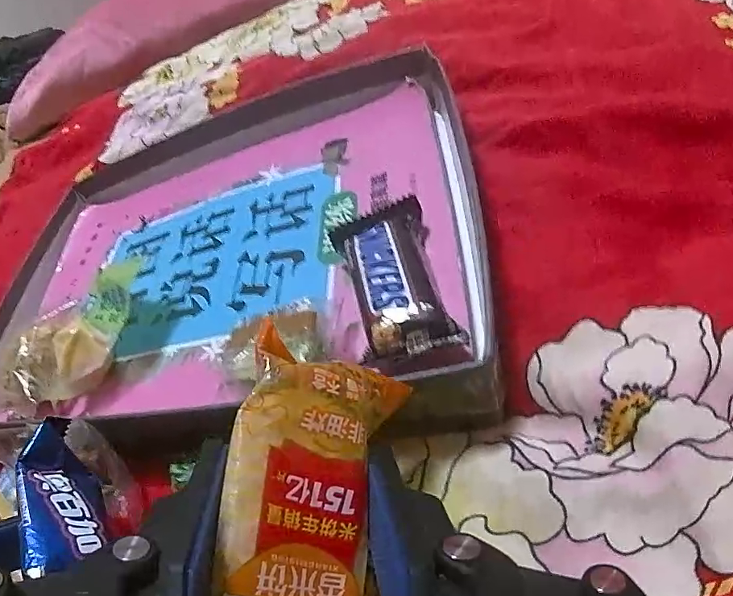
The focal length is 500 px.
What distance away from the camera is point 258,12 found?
1.830ft

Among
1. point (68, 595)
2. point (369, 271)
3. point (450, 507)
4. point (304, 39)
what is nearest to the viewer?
point (68, 595)

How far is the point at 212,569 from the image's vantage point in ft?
0.27

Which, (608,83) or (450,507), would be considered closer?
(450,507)

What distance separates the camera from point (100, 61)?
0.62 metres

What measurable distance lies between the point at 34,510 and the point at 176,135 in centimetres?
29.5

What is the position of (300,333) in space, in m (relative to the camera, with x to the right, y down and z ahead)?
(-0.022, 0.012, 0.169)

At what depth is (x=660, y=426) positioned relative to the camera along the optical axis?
11.7 cm

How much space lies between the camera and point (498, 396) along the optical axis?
14.8cm

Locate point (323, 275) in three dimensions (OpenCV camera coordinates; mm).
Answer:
(-19, -10, 222)

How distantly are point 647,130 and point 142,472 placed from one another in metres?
0.27

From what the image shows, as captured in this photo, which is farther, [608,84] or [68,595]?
[608,84]

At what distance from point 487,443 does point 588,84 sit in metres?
0.20

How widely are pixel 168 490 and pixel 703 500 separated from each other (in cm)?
18.6

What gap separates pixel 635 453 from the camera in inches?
4.72

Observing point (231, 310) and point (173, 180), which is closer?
point (231, 310)

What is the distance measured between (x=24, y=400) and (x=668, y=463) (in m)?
0.28

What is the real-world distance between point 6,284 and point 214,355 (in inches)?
11.12

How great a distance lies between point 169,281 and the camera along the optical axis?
26.0cm

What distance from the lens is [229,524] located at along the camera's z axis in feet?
0.29

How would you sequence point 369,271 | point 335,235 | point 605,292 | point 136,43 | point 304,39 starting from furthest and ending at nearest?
1. point 136,43
2. point 304,39
3. point 335,235
4. point 369,271
5. point 605,292

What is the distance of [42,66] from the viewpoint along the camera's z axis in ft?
2.37

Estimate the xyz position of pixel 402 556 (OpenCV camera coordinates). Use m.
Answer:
(0.007, 0.045, 0.078)
